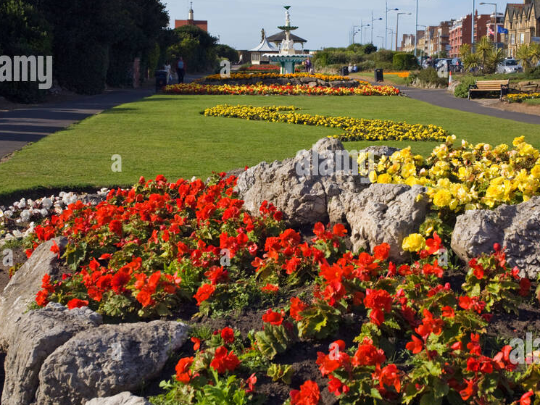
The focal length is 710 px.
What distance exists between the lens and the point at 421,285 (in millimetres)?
4149

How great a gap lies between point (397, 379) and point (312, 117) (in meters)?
16.3

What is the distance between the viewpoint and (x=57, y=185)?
9141mm

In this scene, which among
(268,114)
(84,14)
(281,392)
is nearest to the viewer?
(281,392)

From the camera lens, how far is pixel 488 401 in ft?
10.3

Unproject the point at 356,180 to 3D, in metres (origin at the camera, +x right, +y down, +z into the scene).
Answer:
(0.70, -0.18, 5.63)

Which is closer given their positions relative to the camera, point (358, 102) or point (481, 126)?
point (481, 126)

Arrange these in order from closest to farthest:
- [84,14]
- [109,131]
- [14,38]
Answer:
[109,131] → [14,38] → [84,14]

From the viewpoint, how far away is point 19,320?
14.3 ft

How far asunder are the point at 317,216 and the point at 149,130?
11229 mm

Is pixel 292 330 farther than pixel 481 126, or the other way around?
pixel 481 126

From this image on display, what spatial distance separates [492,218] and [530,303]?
0.62 meters

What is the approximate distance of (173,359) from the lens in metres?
3.93

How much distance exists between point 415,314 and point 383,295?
32 cm

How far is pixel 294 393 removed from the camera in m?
3.28

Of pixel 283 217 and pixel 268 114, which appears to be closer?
pixel 283 217

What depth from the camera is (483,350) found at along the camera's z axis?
3.72 m

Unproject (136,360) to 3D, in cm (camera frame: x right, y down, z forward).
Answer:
(-70, 84, 382)

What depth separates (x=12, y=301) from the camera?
17.0ft

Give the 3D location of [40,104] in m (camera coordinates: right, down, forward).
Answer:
(-8.35, -3.59, 26.77)

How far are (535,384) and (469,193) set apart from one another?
2043mm

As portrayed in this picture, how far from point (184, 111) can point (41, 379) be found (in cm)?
1937

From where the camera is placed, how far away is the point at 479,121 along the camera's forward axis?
744 inches
